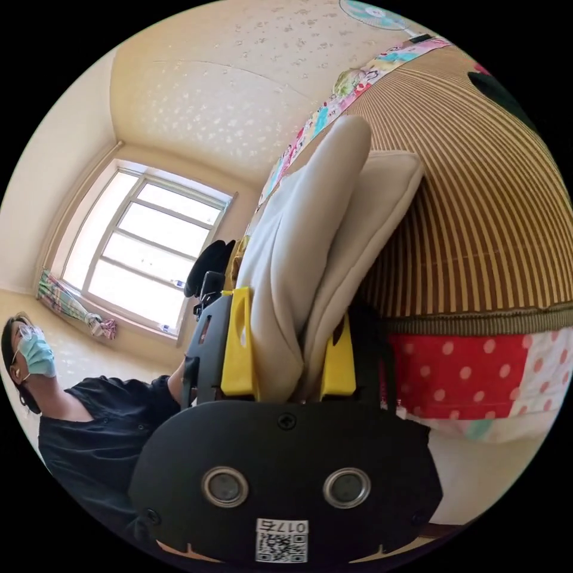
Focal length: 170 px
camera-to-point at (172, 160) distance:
1.87 metres
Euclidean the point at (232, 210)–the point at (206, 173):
0.86 metres
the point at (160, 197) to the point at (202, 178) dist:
0.80 metres
